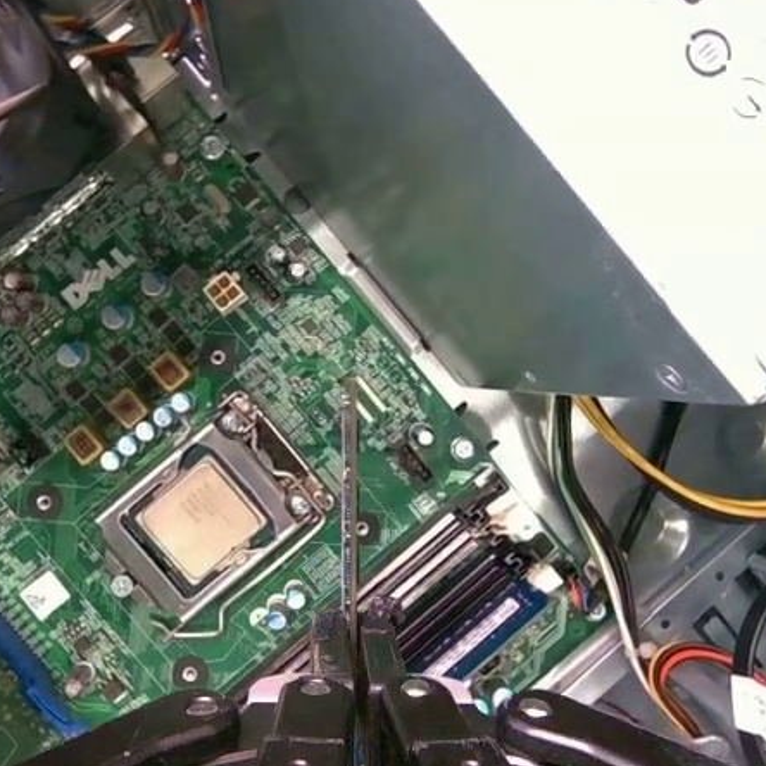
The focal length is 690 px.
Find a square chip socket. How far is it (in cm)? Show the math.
Position in the image: (206, 518)
Edge pixels: (137, 585), (293, 448)
Span in pixels = sqrt((293 - 137)^2 + (585 - 448)^2) = 208 px
Physical span: about 6.8 cm
Depth = focal length * physical span / span in pixels = 690 * 6.8 / 208 = 22.6 cm
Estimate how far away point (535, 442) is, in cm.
24.4
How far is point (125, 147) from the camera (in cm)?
20.6
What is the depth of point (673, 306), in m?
0.092
